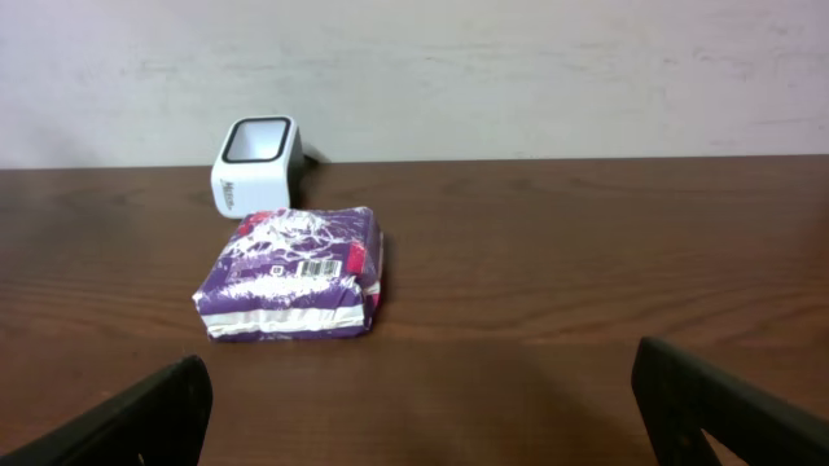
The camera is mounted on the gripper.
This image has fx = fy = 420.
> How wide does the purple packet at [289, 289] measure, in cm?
13.0 cm.
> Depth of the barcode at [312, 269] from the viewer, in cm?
30.9 cm.
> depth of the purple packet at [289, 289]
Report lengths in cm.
30.0 cm.
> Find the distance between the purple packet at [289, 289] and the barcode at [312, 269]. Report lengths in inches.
0.9 in.
